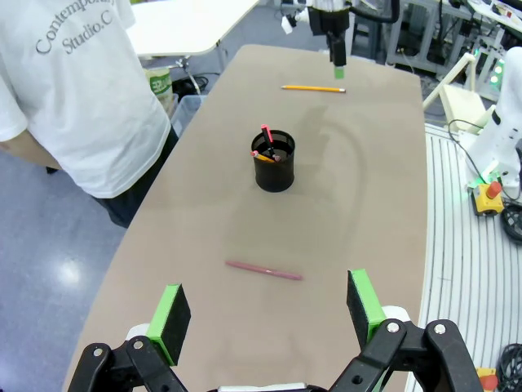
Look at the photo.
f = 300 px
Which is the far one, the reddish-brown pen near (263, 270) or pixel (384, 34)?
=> Pixel (384, 34).
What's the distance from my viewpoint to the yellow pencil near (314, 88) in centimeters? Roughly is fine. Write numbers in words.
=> Seventy-eight centimetres.
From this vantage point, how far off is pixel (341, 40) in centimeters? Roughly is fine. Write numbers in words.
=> Fifty-seven centimetres.
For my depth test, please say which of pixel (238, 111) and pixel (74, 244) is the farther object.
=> Pixel (74, 244).
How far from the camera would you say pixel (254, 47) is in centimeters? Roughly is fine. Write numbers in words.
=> Ninety-one centimetres.
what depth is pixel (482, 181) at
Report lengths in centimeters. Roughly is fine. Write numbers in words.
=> Seventy-three centimetres.
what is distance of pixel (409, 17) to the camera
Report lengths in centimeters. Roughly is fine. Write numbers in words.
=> Two hundred eighteen centimetres.
